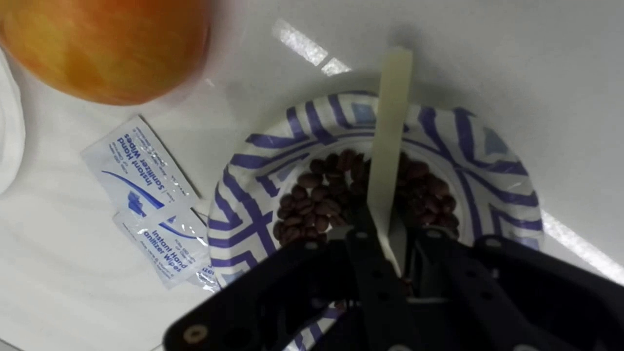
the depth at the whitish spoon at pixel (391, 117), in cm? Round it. approximately 14 centimeters
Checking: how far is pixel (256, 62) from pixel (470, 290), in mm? approximately 133 millimeters
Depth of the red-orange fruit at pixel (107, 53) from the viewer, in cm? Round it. approximately 12 centimeters
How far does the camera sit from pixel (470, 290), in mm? approximately 90 millimeters
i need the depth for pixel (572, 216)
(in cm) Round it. approximately 18 centimeters
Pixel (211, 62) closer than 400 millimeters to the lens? yep
